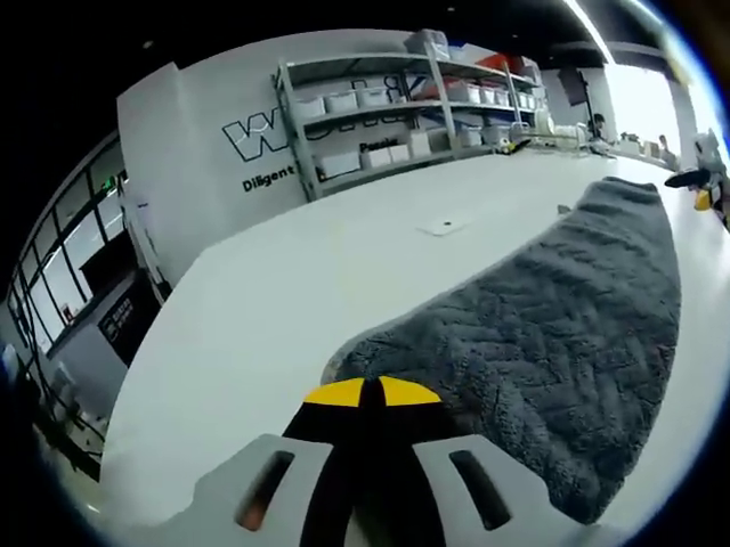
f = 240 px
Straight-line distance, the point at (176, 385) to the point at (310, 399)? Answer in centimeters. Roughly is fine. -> ~17 centimetres
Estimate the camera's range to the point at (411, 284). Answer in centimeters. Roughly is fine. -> ~21 centimetres
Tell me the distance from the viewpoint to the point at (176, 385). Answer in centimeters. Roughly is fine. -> ~15 centimetres
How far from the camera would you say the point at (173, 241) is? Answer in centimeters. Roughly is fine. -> ~175 centimetres
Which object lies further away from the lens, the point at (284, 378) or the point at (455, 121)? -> the point at (455, 121)
